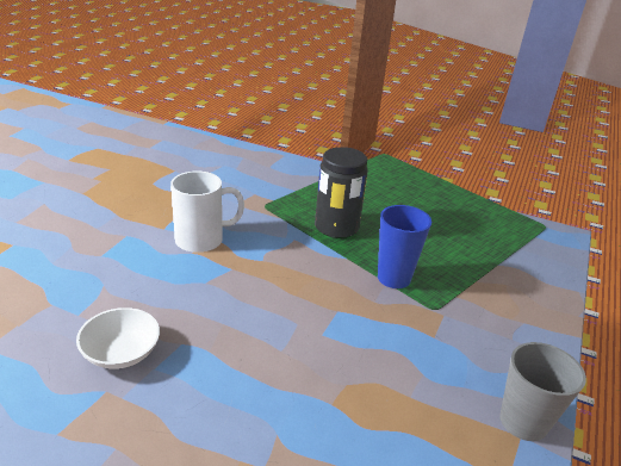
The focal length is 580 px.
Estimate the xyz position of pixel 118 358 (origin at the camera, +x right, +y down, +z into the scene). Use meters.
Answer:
(-0.238, 0.155, 0.705)

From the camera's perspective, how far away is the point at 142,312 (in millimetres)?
739

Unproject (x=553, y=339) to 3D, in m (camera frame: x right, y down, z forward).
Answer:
(0.332, 0.146, 0.803)

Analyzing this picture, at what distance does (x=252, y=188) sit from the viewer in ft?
3.571

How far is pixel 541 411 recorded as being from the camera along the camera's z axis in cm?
61.9

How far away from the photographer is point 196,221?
0.876 metres

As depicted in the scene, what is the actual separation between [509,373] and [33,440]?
520mm

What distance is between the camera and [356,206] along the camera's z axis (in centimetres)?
93.8

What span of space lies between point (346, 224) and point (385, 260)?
0.127 meters

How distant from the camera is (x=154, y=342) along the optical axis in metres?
0.696

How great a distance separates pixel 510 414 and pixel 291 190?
1.930 ft

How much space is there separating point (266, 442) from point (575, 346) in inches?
17.57

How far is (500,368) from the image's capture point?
0.747 metres

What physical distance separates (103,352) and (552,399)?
52.1cm

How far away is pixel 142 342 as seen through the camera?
0.729m

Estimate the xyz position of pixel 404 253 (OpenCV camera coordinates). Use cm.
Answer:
(13.2, 2.9, 82.2)

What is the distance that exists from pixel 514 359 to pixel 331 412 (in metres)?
0.213

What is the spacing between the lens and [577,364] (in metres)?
0.636
